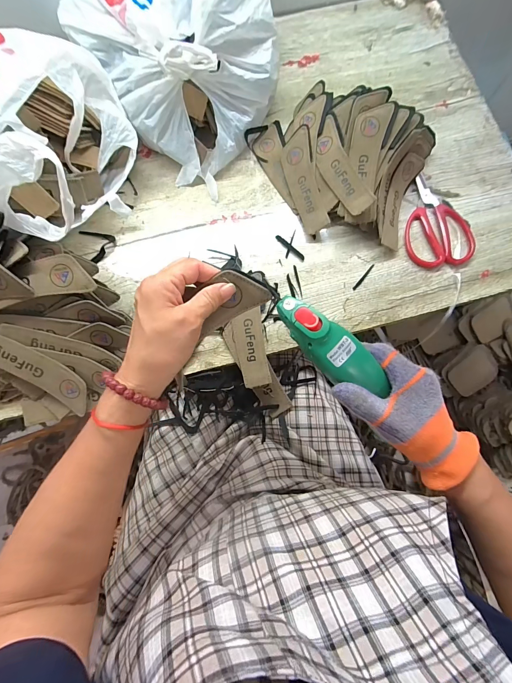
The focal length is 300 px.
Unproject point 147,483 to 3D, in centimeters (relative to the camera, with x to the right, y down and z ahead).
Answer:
(-14.2, 18.5, 39.8)

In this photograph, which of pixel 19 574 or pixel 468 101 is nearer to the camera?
pixel 19 574

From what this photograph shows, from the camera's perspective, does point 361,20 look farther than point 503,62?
No

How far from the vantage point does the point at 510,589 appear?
26.6 centimetres

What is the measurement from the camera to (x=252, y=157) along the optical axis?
0.495 metres

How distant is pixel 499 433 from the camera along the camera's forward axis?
741 millimetres

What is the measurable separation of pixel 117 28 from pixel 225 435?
571mm

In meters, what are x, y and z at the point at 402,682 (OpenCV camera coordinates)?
(0.072, 0.168, 0.150)

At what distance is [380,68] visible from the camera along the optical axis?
1.788ft

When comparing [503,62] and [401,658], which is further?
[503,62]

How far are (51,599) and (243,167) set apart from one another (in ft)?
1.832

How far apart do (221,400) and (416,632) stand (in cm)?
30.1

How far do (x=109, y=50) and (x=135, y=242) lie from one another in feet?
0.899

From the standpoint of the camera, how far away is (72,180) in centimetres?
40.7

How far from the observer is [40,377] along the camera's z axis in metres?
0.373

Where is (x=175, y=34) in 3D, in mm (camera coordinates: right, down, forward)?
(-98, -372, 370)

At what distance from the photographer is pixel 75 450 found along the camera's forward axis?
0.781 feet

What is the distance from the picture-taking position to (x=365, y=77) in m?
0.542

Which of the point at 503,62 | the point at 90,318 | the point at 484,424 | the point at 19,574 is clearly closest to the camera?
the point at 19,574

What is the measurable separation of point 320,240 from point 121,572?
507 millimetres

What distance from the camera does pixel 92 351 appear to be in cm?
37.4

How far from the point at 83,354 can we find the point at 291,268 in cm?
30.3

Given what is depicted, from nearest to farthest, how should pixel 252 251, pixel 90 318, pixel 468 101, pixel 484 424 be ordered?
pixel 90 318 → pixel 252 251 → pixel 468 101 → pixel 484 424
